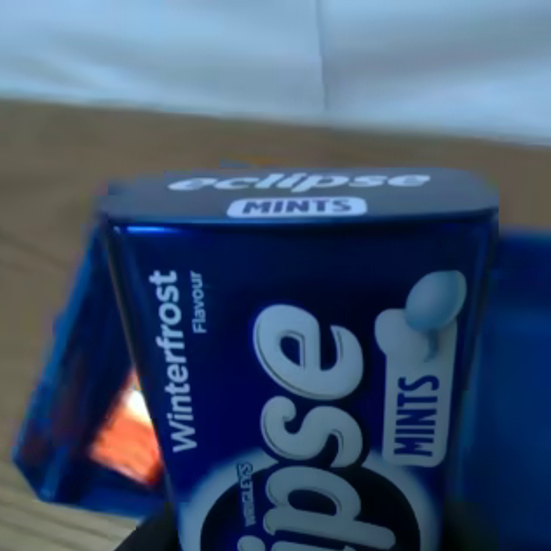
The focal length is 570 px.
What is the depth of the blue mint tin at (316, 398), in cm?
6.0
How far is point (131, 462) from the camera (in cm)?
30.8
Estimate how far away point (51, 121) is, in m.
0.437
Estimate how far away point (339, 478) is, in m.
0.063
